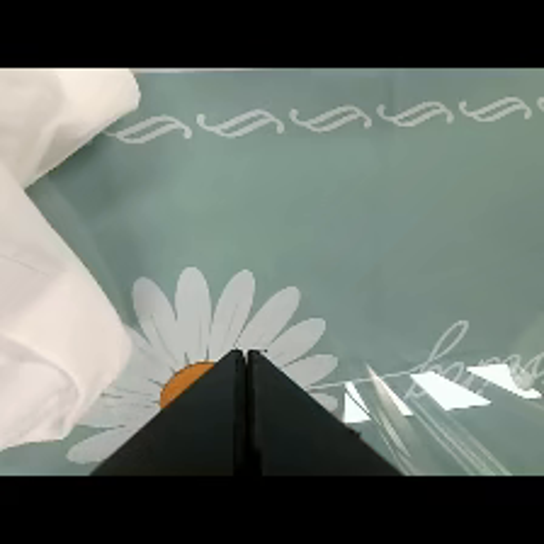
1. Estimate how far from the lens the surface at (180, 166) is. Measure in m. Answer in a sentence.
The surface at (180, 166) appears at a camera distance of 0.21 m.
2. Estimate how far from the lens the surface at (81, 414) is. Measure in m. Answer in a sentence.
The surface at (81, 414) appears at a camera distance of 0.19 m.
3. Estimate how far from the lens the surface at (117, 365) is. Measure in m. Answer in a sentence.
The surface at (117, 365) appears at a camera distance of 0.19 m.
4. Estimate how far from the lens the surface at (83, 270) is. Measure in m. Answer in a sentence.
The surface at (83, 270) appears at a camera distance of 0.17 m.
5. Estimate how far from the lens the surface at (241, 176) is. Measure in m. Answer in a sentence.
The surface at (241, 176) appears at a camera distance of 0.22 m.
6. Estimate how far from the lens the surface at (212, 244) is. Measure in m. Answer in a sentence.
The surface at (212, 244) appears at a camera distance of 0.23 m.
